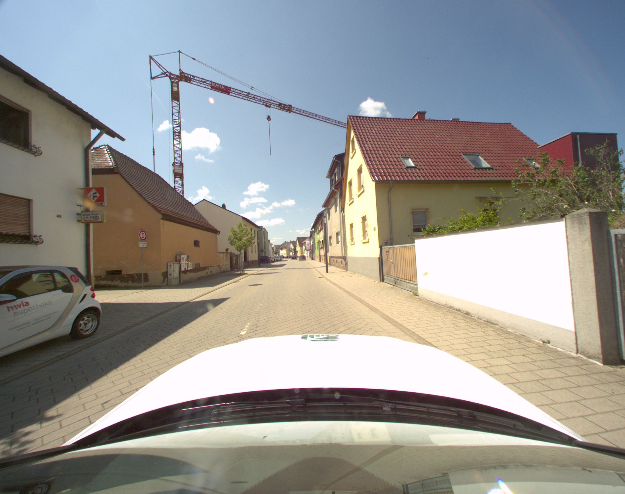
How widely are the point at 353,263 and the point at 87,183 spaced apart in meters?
14.1

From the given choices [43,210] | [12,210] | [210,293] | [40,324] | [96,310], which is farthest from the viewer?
[210,293]

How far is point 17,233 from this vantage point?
6850 millimetres

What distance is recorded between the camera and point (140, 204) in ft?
44.9

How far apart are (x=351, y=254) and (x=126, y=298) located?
12848mm

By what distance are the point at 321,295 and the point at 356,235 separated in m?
7.75

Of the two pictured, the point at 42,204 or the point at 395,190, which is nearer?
the point at 42,204

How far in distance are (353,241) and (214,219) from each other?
23.8 metres

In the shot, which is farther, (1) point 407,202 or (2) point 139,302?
(1) point 407,202

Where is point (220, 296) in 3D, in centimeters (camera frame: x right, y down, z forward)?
(-391, 205, 953)

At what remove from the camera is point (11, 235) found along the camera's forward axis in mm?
6645

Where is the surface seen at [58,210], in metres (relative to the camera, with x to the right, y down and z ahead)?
(-8.78, -1.17, 7.95)

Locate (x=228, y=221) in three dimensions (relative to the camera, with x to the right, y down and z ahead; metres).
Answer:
(-12.63, -3.43, 33.38)

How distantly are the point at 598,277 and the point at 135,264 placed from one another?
58.0ft

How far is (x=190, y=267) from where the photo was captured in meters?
16.9

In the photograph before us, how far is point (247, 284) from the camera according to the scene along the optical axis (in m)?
13.8

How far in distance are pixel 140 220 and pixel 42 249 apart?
6.72 meters

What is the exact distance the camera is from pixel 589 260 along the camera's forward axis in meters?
2.91

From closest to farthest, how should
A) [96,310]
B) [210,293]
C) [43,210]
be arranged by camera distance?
[96,310] < [43,210] < [210,293]

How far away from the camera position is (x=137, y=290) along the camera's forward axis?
12.3 meters

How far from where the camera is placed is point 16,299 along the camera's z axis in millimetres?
3685

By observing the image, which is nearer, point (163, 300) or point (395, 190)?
point (163, 300)

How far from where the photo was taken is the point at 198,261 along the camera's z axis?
1889 cm
